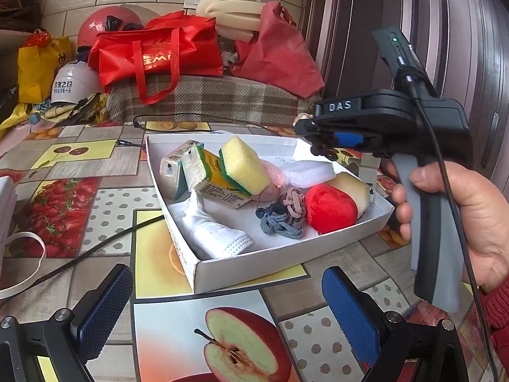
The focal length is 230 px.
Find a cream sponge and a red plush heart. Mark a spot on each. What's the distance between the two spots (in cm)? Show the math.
Cream sponge: at (241, 164), depth ≈ 21.2 cm
Red plush heart: at (332, 210), depth ≈ 22.2 cm
Offset across the image ≈ 10.6 cm
Depth offset = 22.2 − 21.2 = 1.0 cm
Straight-line distance = √(offset across the image² + depth offset²) = √(10.6² + 1.0²) = 10.6 cm
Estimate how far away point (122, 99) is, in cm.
57.2
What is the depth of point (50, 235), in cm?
18.3
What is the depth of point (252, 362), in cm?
12.7
